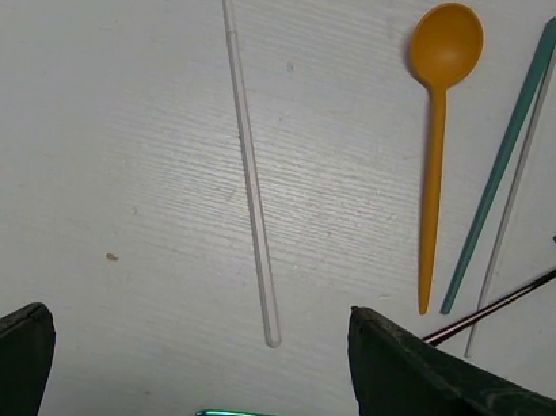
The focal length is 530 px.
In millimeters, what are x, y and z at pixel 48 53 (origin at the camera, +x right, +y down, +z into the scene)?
(-136, -92, 309)

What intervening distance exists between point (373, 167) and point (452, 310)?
0.311ft

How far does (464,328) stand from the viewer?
1.031 ft

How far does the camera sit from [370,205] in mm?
319

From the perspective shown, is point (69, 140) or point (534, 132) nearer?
point (69, 140)

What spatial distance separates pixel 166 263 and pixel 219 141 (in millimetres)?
77

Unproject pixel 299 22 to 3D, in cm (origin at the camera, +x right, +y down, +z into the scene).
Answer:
(1.2, -11.0, 33.0)

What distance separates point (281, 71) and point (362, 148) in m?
0.066

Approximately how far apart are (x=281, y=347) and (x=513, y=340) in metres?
0.135

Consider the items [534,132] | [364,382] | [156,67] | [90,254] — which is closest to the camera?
[364,382]

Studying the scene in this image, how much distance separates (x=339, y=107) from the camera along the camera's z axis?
0.325 m

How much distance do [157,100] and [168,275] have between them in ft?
0.336

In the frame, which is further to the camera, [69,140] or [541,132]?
[541,132]

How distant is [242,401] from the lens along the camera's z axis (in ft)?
0.962

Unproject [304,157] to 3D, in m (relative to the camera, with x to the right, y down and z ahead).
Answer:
(0.015, -0.029, 0.318)

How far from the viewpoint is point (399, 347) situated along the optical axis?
11.0 centimetres

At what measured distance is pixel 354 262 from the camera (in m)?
0.313

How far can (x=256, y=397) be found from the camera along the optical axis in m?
0.294

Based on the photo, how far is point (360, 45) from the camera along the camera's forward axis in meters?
0.332

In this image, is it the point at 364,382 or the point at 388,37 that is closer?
the point at 364,382

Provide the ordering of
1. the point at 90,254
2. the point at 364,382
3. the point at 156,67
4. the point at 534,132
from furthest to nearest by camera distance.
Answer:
the point at 534,132 > the point at 156,67 > the point at 90,254 > the point at 364,382

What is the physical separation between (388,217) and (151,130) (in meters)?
0.147

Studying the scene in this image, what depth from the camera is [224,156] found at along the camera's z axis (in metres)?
0.313
